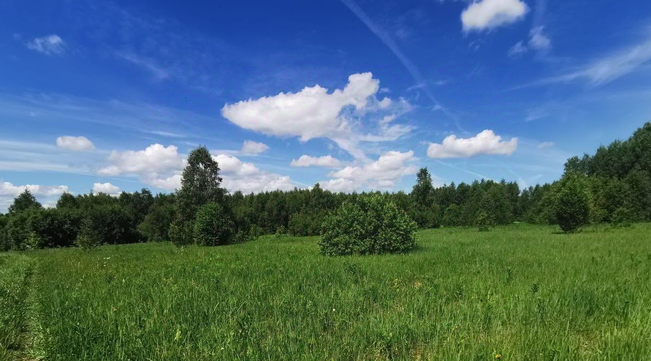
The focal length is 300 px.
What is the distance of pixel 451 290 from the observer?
6318 mm

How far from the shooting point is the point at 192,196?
148 feet

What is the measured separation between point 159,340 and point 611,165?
7988cm

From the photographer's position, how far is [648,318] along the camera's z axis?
429 centimetres

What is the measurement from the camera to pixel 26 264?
51.1ft

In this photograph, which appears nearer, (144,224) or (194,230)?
(194,230)

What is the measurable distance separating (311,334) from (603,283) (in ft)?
21.5

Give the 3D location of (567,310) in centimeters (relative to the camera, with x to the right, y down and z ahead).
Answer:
(402, 217, 497)

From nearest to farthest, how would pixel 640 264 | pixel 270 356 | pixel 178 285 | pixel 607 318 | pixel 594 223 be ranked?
pixel 270 356
pixel 607 318
pixel 178 285
pixel 640 264
pixel 594 223

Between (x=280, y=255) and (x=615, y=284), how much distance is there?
1151 cm

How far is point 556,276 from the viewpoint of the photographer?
296 inches

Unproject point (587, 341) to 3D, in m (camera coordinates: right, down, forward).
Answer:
(3.61, 2.23, 4.13)

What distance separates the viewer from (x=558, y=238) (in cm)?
1912

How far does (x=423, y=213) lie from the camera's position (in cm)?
6672

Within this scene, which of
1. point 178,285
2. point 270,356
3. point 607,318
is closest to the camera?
point 270,356

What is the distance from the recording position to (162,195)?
255ft

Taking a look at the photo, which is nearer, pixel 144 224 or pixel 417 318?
pixel 417 318

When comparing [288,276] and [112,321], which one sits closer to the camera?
[112,321]

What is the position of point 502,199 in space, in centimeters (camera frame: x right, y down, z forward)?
(4159, 448, 7094)

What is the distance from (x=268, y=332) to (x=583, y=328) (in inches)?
181

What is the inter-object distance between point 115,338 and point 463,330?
15.9ft

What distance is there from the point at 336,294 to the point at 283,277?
2269mm

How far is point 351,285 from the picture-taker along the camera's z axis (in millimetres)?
6784
